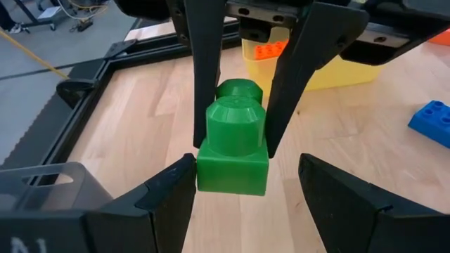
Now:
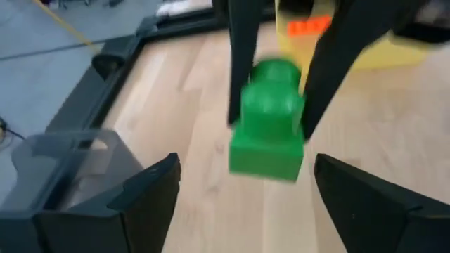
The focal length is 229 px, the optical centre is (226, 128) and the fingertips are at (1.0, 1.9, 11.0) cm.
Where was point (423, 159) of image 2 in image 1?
[386, 170]
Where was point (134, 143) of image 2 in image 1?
[103, 174]
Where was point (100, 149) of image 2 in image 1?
[66, 183]
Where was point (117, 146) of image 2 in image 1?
[84, 179]
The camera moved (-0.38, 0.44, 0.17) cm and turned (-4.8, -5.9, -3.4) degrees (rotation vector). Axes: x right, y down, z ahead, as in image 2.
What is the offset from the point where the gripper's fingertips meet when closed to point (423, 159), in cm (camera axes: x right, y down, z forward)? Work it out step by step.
Same point in image 1: (386, 170)
Lens distortion: small
With the camera's turn undone = (386, 170) rotated by (4.8, 5.9, 3.4) degrees = (419, 164)
Parallax in y = 164 - 159 = 5 px, too small to triangulate
Estimated depth ≈ 20.6 cm
Right of the camera ≈ 18.0 cm
Down from the camera ≈ 2.8 cm
Offset = (right, down, depth) - fingertips = (18.0, 2.8, 20.6) - (1.0, 1.9, 11.0) = (17.0, 0.9, 9.6) cm
Between the fingers? no
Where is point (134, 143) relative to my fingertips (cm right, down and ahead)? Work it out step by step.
Same point in image 1: (103, 174)
Lens distortion: small
With the camera's turn undone = (103, 174) rotated by (4.8, 5.9, 3.4) degrees = (131, 146)
Parallax in x = 131 - 134 = -3 px, too small to triangulate
Estimated depth ≈ 31.0 cm
Right of the camera ≈ -12.6 cm
Down from the camera ≈ 1.9 cm
Offset = (right, down, depth) - fingertips = (-12.6, 1.9, 31.0) - (1.0, 1.9, 11.0) = (-13.6, 0.0, 20.0) cm
Between the fingers? no
